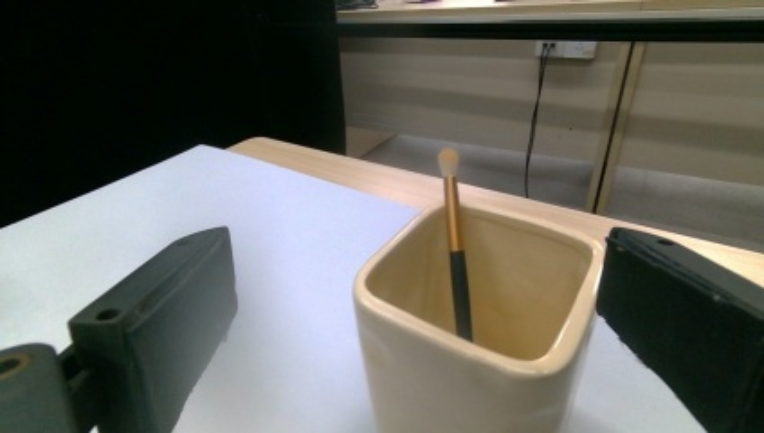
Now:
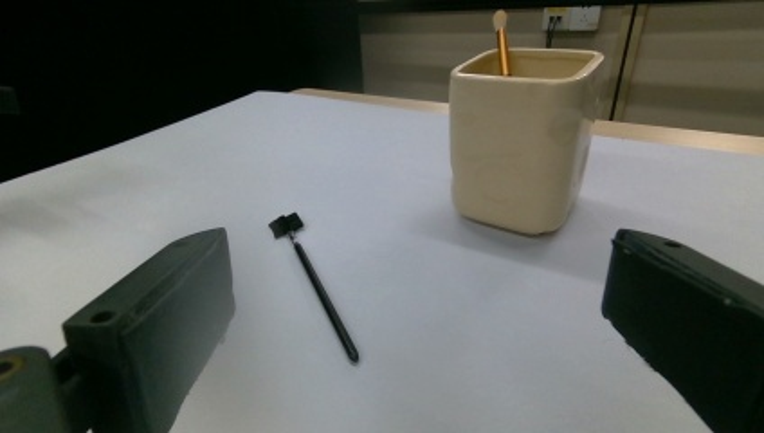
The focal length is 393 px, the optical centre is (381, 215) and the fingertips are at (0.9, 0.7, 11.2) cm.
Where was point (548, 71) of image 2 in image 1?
[520, 251]
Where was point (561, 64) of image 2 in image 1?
[538, 242]
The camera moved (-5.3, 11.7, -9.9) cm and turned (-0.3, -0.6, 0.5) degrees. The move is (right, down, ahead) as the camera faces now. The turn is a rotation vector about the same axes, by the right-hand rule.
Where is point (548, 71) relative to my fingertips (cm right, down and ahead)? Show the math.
Match in image 1: (520, 251)
Lens distortion: small
Corrected for the turn = (520, 251) rotated by (0.3, 0.6, -0.5) degrees = (525, 248)
Parallax in y = 248 - 71 = 177 px
Pixels from centre = 248 - 215 = 33 px
Depth = (focal length * move down - pixels from centre * move ahead) / parallax = (393 * 11.7 - 33 * (-9.9)) / 177 = (4598.1 - (-326.7)) / 177 = 4924.8 / 177 = 27.8 cm
Right of the camera ≈ 12.0 cm
Down from the camera ≈ -10.3 cm
Offset = (right, down, depth) - fingertips = (12.0, -10.3, 27.8) - (0.9, 0.7, 11.2) = (11.1, -11.0, 16.6) cm
Between the fingers? no
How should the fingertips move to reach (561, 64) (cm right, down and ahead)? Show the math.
Match in image 1: (538, 242)
Lens distortion: small
Corrected for the turn = (538, 242) rotated by (0.3, 0.6, -0.5) degrees = (543, 239)
Parallax in y = 239 - 64 = 175 px
Pixels from centre = 239 - 215 = 24 px
Depth = (focal length * move down - pixels from centre * move ahead) / parallax = (393 * 11.7 - 24 * (-9.9)) / 175 = (4598.1 - (-237.6)) / 175 = 4835.7 / 175 = 27.6 cm
Right of the camera ≈ 12.8 cm
Down from the camera ≈ -10.8 cm
Offset = (right, down, depth) - fingertips = (12.8, -10.8, 27.6) - (0.9, 0.7, 11.2) = (11.9, -11.5, 16.4) cm
Between the fingers? no
